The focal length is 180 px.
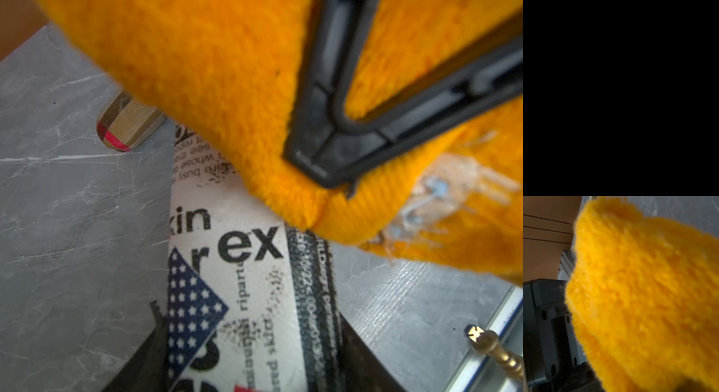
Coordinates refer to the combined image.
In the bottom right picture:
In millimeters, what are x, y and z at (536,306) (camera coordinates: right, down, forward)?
(-65, 8, 151)

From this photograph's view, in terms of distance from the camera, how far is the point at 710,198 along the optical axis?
0.767 ft

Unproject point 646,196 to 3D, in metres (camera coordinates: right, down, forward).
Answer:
(0.052, -0.183, 0.336)

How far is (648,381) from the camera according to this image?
0.072m

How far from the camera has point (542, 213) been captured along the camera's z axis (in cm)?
58.5

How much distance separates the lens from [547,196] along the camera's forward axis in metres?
0.558

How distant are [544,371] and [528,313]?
4.1 centimetres

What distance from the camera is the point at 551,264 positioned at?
0.708m

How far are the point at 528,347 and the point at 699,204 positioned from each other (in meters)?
0.268

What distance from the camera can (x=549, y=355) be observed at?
0.157 metres

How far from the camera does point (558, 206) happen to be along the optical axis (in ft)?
1.933

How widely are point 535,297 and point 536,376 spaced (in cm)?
5.4

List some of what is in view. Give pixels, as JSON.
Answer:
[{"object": "cloth", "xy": [692, 305]}]

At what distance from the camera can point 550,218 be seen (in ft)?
1.984
